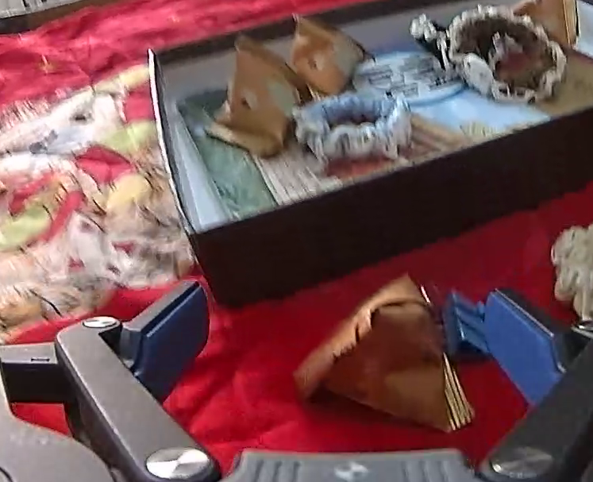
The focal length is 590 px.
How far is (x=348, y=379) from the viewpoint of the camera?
0.576ft

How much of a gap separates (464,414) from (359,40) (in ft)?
0.98

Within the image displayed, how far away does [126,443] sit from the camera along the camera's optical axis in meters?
0.07

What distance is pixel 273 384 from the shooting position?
20.4 centimetres

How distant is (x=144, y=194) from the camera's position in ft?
1.02

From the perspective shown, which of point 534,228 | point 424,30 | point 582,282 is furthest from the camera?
point 424,30

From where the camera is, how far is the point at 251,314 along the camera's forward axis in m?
0.23

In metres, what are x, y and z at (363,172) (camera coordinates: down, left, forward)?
(-0.033, -0.032, 0.284)

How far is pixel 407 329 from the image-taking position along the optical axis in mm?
167

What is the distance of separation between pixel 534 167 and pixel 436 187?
0.05 metres

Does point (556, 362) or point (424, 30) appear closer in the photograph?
point (556, 362)

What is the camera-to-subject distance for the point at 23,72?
498 mm

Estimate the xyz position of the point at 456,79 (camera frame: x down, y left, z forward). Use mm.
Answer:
(-100, -99, 349)

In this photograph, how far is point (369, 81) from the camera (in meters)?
0.36

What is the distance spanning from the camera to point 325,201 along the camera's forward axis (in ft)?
0.71

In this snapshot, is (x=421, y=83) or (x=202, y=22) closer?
(x=421, y=83)

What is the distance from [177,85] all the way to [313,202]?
207 mm

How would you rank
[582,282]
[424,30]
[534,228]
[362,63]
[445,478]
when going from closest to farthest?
1. [445,478]
2. [582,282]
3. [534,228]
4. [424,30]
5. [362,63]

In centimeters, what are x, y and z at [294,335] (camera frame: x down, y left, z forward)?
(3.5, 0.1, 22.0)

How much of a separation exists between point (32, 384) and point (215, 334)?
130 millimetres

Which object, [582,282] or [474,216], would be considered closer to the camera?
[582,282]

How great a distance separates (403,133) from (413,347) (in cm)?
14.9

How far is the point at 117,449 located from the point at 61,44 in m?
0.55
